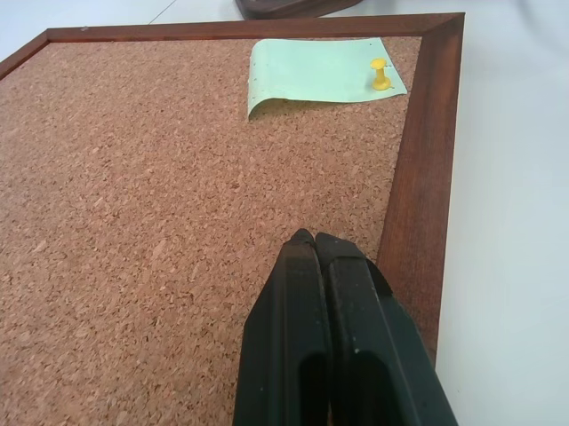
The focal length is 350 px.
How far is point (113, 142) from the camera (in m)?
0.160
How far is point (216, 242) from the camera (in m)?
0.114
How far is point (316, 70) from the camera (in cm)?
16.5
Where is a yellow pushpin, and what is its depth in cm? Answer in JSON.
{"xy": [380, 74], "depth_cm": 14.7}
